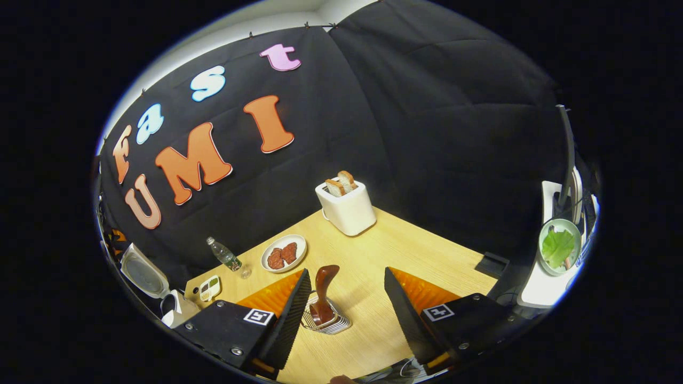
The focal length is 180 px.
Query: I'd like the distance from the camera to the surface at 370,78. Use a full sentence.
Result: From where the picture was taken, the surface at 370,78 is about 71.7 cm away.
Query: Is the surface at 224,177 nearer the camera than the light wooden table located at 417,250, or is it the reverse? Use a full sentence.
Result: Comparing the surface at 224,177 with the light wooden table located at 417,250, the nearer to the camera is the light wooden table located at 417,250.
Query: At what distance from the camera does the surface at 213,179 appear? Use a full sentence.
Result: The picture puts the surface at 213,179 at a depth of 62.5 cm.
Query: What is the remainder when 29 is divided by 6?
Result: Five
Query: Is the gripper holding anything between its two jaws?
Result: No, the jaws are apart and not gripping anything.
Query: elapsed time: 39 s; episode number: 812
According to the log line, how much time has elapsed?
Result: The elapsed time is 39 seconds.
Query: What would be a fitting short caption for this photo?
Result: Gripper over a breakfast table
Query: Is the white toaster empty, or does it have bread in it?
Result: It has bread in it
